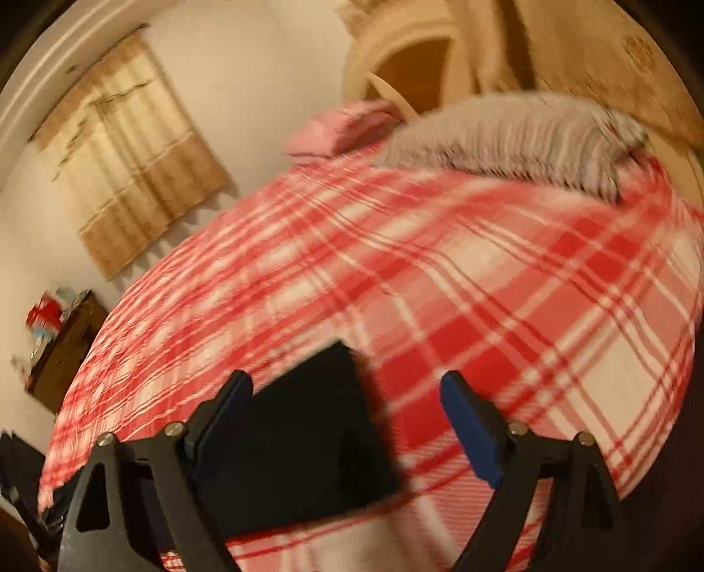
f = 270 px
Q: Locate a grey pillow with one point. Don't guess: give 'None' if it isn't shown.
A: <506, 141>
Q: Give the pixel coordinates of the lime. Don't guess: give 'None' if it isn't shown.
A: None
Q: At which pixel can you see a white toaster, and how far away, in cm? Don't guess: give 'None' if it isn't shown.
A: None
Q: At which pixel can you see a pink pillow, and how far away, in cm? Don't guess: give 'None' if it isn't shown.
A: <339, 127>, 93 cm
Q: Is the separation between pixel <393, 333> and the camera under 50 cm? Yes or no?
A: yes
